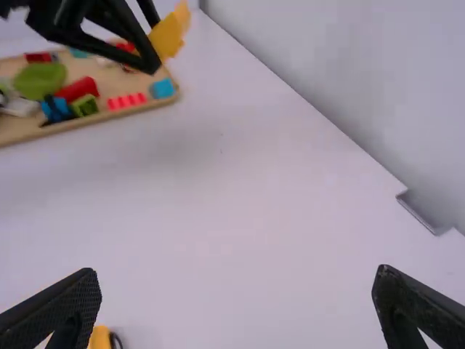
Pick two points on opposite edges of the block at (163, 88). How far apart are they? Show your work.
True size ≈ 3.9 cm
Opposite edges: (151, 93), (173, 85)
Size in the image = sqrt((173 - 151)^2 + (93 - 85)^2) = 23 px
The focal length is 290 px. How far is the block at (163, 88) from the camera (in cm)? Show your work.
Depth = focal length * true size / size in the image = 290 * 3.9 / 23 = 49.2 cm
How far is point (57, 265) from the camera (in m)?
0.294
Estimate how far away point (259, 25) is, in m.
0.603
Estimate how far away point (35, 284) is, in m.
0.280
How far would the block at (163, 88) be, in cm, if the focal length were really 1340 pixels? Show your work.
Depth = focal length * true size / size in the image = 1340 * 3.9 / 23 = 227.2 cm
